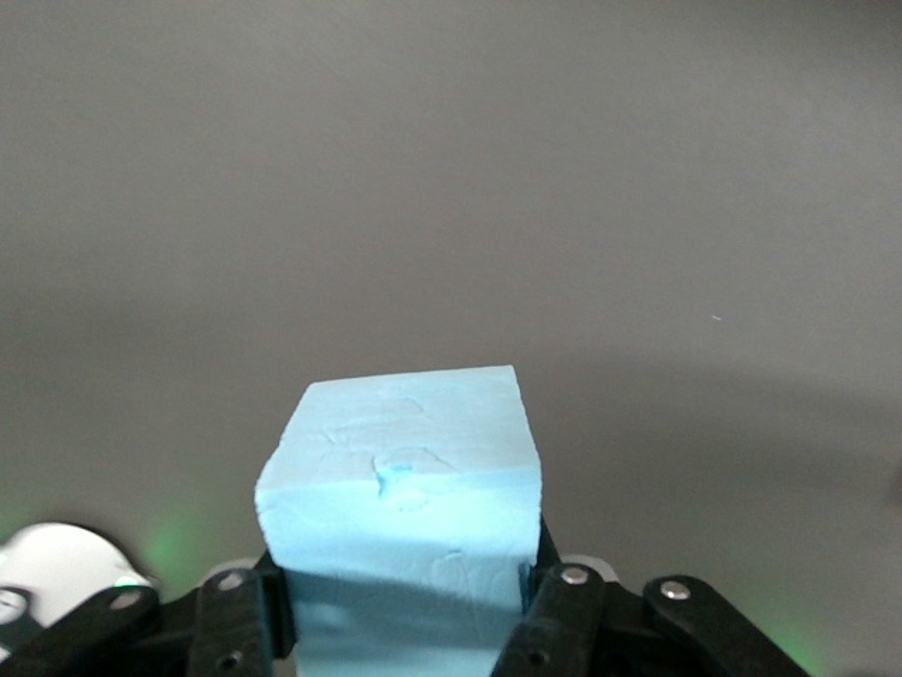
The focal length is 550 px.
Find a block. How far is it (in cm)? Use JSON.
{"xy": [399, 497], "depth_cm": 11.0}
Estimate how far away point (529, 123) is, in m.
0.496
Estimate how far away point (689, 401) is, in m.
0.578
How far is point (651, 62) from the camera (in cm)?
47.9
